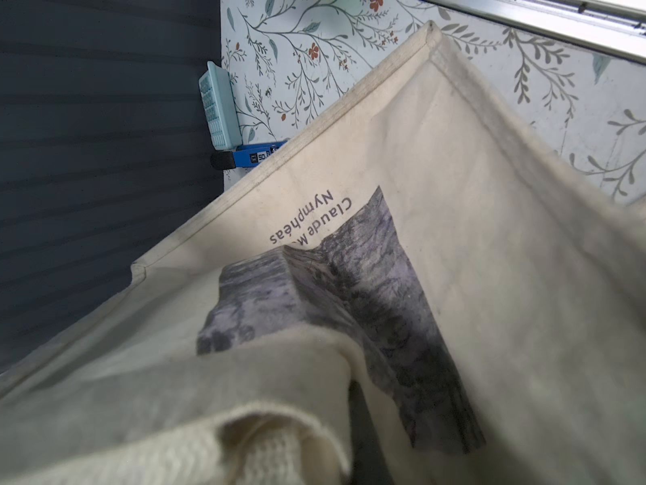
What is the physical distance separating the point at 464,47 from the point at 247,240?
23.1cm

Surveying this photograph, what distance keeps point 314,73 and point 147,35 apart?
0.302 m

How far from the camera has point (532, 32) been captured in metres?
0.187

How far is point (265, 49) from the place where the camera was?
1.271ft

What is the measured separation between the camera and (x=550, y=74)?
18.6 centimetres

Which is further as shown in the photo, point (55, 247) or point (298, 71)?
point (55, 247)

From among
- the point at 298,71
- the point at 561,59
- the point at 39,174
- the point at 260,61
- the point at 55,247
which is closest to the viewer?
the point at 561,59

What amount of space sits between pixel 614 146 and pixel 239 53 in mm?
466

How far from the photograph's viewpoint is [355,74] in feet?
0.974

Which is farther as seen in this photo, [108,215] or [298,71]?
[108,215]

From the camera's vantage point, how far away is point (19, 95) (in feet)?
1.270

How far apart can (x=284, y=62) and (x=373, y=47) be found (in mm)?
145

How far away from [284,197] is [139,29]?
43.3 cm

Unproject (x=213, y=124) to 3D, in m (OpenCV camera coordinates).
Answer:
(-0.200, -0.205, 0.517)

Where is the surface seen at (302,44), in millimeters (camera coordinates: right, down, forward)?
(-24, -229, 337)

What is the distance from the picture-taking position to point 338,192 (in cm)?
19.8

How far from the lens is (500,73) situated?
8.10 inches

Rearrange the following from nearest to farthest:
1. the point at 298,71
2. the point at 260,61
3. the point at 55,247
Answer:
the point at 298,71 < the point at 260,61 < the point at 55,247

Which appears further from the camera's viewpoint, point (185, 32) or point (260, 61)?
point (185, 32)

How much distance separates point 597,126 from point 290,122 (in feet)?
1.097

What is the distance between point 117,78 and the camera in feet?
1.458

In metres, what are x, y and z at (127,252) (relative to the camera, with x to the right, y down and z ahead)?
(-0.420, 0.020, 0.615)

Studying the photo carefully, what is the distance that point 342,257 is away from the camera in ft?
0.620
